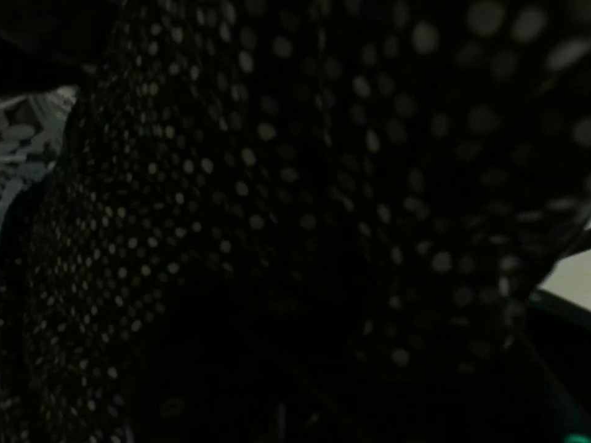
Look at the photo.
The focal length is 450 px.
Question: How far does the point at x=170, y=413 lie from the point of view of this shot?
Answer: Approximately 8.4 centimetres

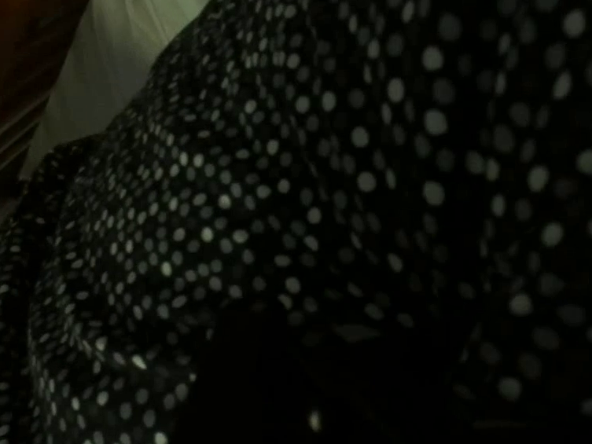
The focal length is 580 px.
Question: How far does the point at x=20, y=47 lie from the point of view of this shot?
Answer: Approximately 78.9 centimetres

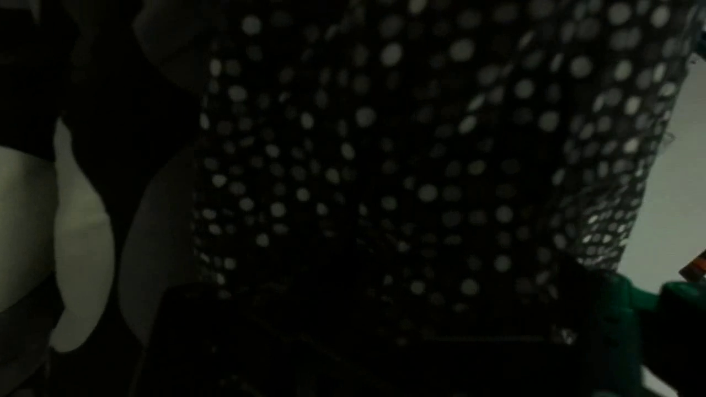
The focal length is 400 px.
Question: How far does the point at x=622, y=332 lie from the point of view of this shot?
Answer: Approximately 8.9 centimetres

